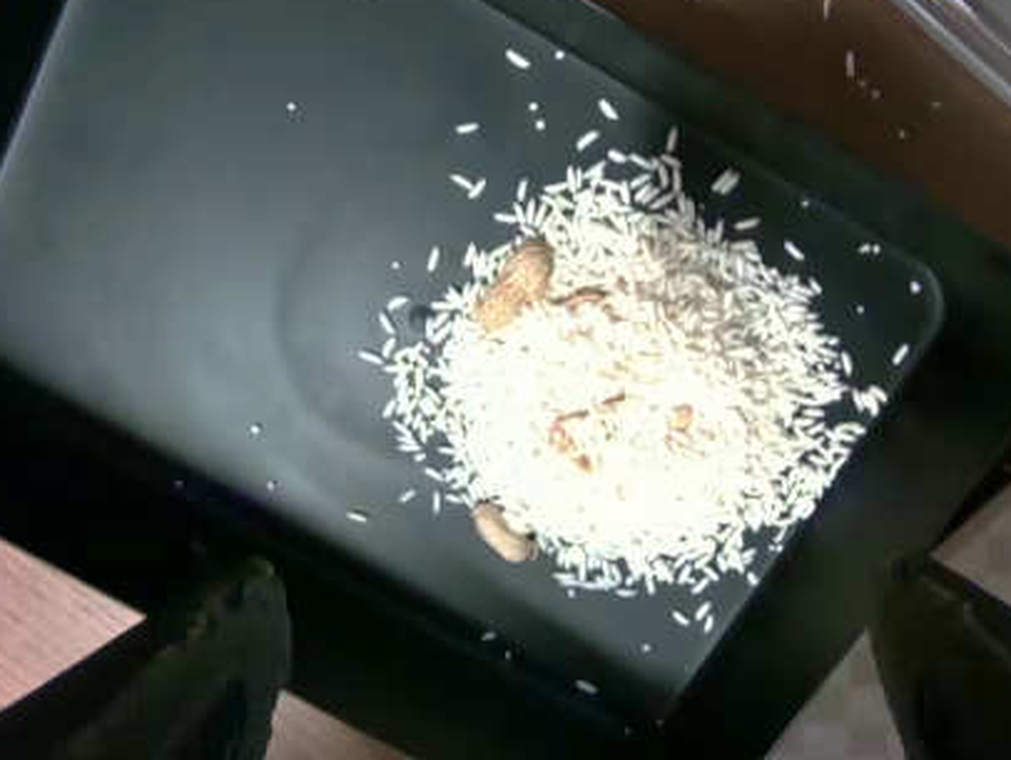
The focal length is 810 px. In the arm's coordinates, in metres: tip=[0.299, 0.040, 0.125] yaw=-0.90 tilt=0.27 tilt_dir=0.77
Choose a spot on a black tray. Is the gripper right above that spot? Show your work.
Black tray: at (145, 163)
Going straight down, the gripper lands at: (581, 353)
Gap right in the picture ~ -0.122 m
Gap up in the picture ~ 0.049 m
Picture right, in the arm's axes = (cos(yaw), sin(yaw)) = (cos(-0.90), sin(-0.90)) = (0.622, -0.783)
Picture up, in the arm's axes = (-sin(yaw), cos(yaw)) = (0.783, 0.622)
Move = gap right * picture right + gap up * picture up = -0.122 * (0.622, -0.783) + 0.049 * (0.783, 0.622) = (-0.038, 0.126) m
Target = tip + move = (0.299, 0.040) + (-0.038, 0.126) = (0.261, 0.166) m
Distance to move = sqrt((-0.038)**2 + 0.126**2) = 0.132 m
Lined up (within 0.02 m)? 0.132 >= 0.02, so no
